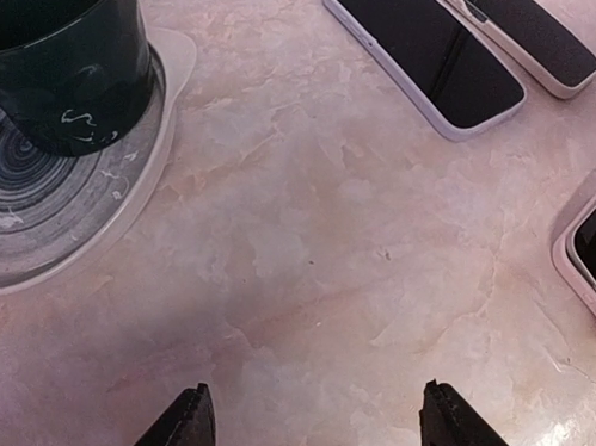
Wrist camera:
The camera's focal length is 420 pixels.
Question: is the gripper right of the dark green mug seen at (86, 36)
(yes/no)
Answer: yes

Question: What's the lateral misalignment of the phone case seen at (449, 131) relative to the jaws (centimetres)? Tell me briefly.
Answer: About 7.8cm right.

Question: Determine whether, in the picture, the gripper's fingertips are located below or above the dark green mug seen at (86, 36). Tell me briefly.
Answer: In the picture, the gripper's fingertips are below the dark green mug seen at (86, 36).

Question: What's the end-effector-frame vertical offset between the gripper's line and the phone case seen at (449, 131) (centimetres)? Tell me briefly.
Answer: That's 2.0cm up, gripper frame.

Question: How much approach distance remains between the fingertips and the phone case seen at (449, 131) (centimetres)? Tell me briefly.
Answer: Roughly 16.0cm ahead of the tips.

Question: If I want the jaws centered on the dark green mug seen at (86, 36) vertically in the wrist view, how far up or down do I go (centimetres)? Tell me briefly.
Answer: 8.2cm up.

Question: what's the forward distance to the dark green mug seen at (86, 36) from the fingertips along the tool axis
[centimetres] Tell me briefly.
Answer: About 9.5cm, forward only.

